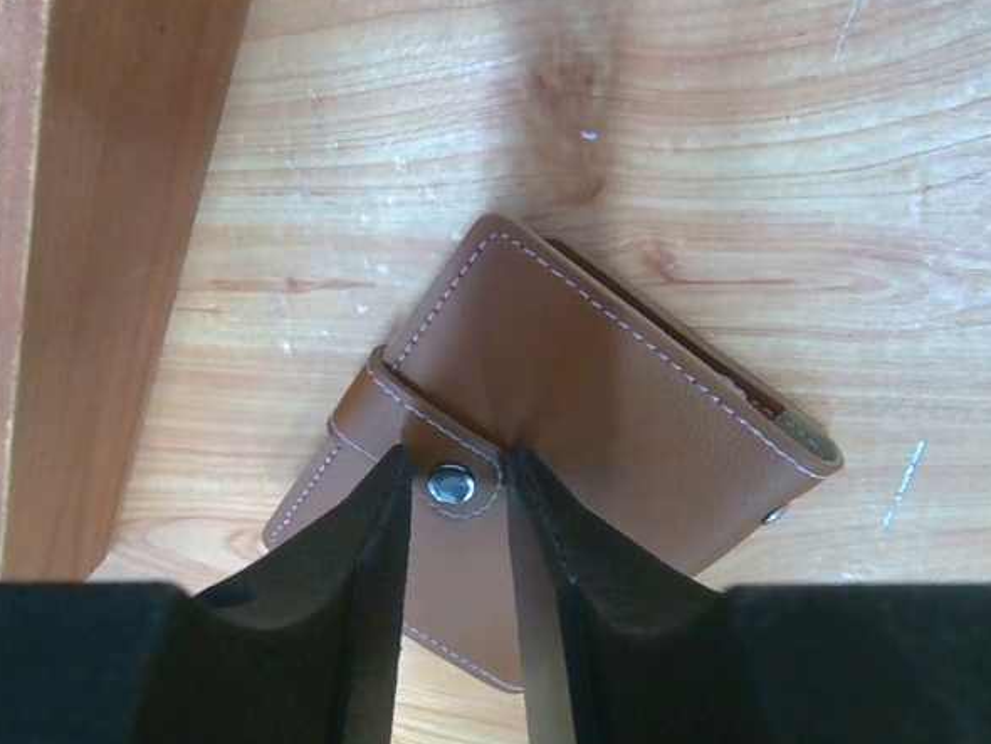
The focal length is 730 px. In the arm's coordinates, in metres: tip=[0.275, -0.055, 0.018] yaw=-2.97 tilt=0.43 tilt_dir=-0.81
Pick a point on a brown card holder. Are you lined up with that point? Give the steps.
Brown card holder: at (534, 358)
Spot straight below the gripper: (468, 455)
Gap right in the picture ≈ 0.013 m
Gap up in the picture ≈ 0.024 m
Picture right, in the arm's axes = (cos(yaw), sin(yaw)) = (cos(-2.97), sin(-2.97)) = (-0.985, -0.171)
Picture up, in the arm's axes = (-sin(yaw), cos(yaw)) = (0.171, -0.985)
Move = gap right * picture right + gap up * picture up = 0.013 * (-0.985, -0.171) + 0.024 * (0.171, -0.985) = (-0.009, -0.026) m
New position = tip + move = (0.275, -0.055) + (-0.009, -0.026) = (0.266, -0.081) m
Length of the move = sqrt((-0.009)^2 + (-0.026)^2) = 0.028 m
Lined up (within 0.02 m)? 0.028 >= 0.02, so no
